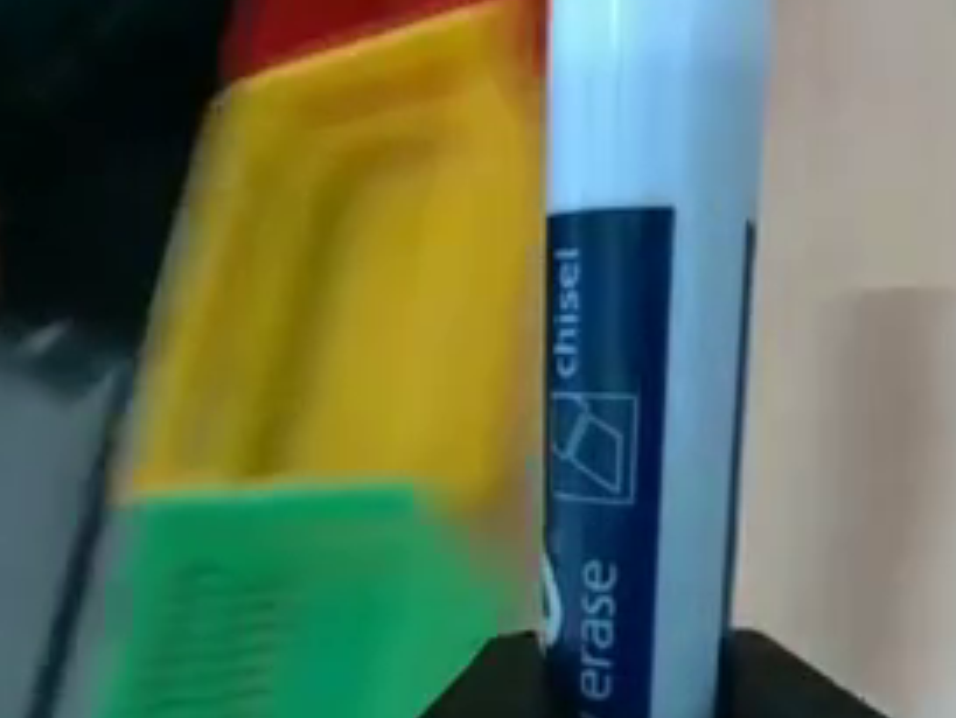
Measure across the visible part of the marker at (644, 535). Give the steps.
Physical size ~ 1.5 cm
Endpoints: (542, 534), (732, 537)
Apparent size = sqrt((732 - 542)**2 + (537 - 534)**2) = 190 px
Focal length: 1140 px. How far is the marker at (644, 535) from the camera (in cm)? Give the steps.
Distance from the camera = focal length * physical size / apparent size = 1140 * 1.5 / 190 = 9.0 cm
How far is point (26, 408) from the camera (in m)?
2.183
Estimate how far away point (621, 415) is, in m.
0.084
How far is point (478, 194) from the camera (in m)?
0.321
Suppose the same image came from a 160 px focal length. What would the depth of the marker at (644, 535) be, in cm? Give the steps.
Distance from the camera = focal length * physical size / apparent size = 160 * 1.5 / 190 = 1.3 cm
